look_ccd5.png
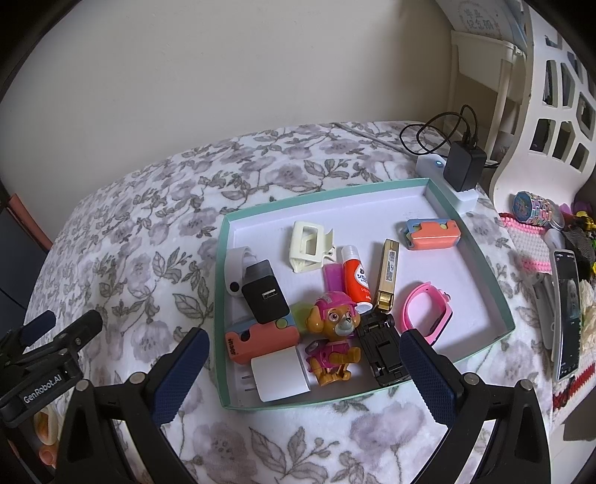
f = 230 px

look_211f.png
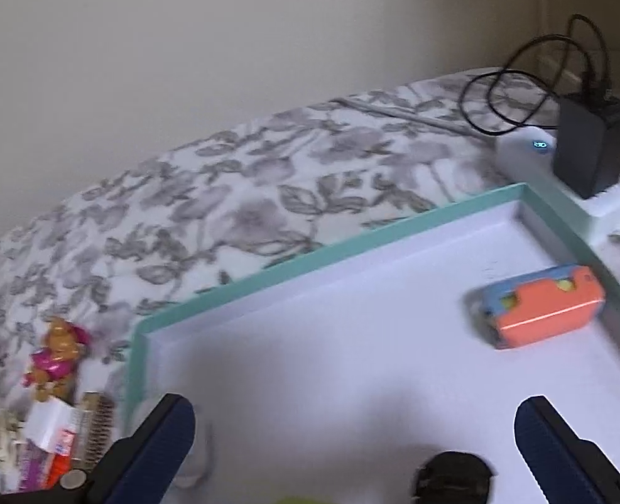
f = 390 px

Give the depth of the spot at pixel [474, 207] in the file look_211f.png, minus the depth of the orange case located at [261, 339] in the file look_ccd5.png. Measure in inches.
1.8 inches
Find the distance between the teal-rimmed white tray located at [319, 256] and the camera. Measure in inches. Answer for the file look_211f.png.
9.8 inches
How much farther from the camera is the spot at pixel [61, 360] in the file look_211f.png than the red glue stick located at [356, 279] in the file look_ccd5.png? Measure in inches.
1.4 inches
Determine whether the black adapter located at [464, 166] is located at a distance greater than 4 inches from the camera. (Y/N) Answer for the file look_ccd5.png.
Y
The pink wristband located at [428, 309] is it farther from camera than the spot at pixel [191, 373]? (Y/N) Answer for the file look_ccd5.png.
Y
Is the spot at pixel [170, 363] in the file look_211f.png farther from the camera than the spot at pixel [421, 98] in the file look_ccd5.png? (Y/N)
N
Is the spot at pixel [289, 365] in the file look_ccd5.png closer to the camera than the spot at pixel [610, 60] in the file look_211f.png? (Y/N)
Y
